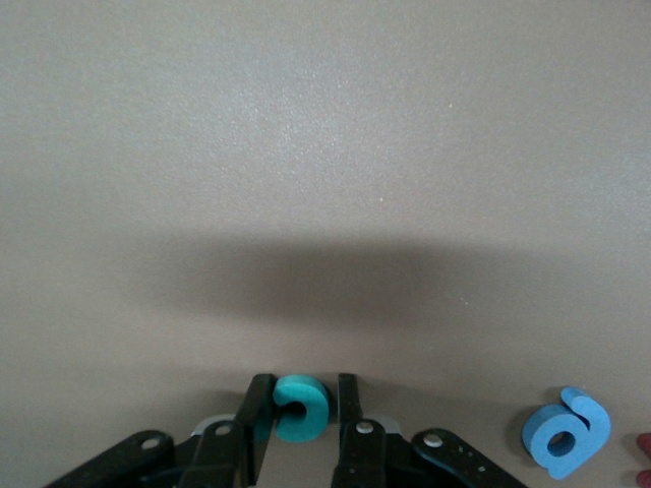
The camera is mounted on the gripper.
Seen from the camera, the spot at x=330, y=254 lies at a depth of 5.9 in.
The spot at x=98, y=409 and the spot at x=461, y=33 sit about 7.9 in from each other.
The Euclidean distance from the spot at x=330, y=254 to the spot at x=490, y=40 measures 3.8 in.
The scene depth at the spot at x=319, y=417 is 5.9 in.
The 3D distance between the spot at x=319, y=417 and the spot at x=45, y=413 comes to 4.4 in.
In camera coordinates, the spot at x=98, y=409 has a depth of 6.2 in.
In camera coordinates, the spot at x=246, y=408 has a depth of 5.2 in.
Seen from the camera, the spot at x=461, y=33 lies at a depth of 5.5 in.
